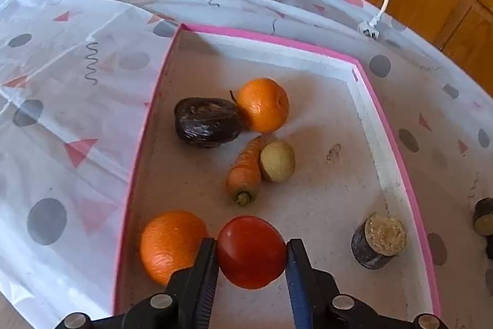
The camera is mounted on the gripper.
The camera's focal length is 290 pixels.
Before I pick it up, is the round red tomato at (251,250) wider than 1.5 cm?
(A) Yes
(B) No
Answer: (A) Yes
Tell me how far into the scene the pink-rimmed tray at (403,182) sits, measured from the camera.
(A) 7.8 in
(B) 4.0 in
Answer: (A) 7.8 in
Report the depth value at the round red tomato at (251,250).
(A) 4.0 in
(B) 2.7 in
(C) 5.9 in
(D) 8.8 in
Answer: (A) 4.0 in
